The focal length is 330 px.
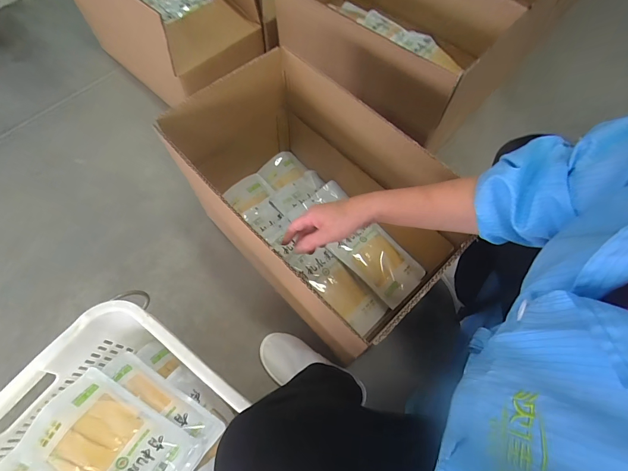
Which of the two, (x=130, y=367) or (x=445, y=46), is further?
(x=445, y=46)

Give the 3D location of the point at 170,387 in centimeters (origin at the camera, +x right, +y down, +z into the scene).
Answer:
(-26.7, 28.3, 62.4)

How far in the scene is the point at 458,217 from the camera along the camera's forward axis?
460 mm

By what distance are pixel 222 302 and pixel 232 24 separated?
83.6cm

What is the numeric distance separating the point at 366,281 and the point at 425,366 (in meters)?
0.237

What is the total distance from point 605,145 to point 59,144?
4.202ft

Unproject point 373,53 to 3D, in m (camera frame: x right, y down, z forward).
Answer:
(0.135, -0.411, 0.758)

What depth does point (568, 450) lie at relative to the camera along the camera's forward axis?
19.1 cm

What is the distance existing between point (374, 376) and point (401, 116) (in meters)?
0.672

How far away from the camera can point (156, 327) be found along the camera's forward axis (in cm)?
54.7

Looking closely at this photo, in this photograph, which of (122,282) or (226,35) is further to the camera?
(226,35)

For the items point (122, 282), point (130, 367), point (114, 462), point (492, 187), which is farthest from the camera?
point (122, 282)

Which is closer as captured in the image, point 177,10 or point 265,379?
point 265,379

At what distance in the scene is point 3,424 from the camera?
1.684 ft

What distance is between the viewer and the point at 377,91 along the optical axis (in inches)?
34.07

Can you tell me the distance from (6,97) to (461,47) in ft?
4.912

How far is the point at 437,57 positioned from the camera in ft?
3.303

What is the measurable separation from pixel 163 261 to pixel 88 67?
79.6 cm

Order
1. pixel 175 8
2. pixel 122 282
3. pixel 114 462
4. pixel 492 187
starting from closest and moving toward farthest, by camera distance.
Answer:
pixel 492 187
pixel 114 462
pixel 122 282
pixel 175 8

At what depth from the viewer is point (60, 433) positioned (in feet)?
1.748

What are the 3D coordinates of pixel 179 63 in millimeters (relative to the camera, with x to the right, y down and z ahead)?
(-453, -581, 1129)

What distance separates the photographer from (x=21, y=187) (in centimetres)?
96.4

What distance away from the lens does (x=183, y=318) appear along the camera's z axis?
0.791 meters
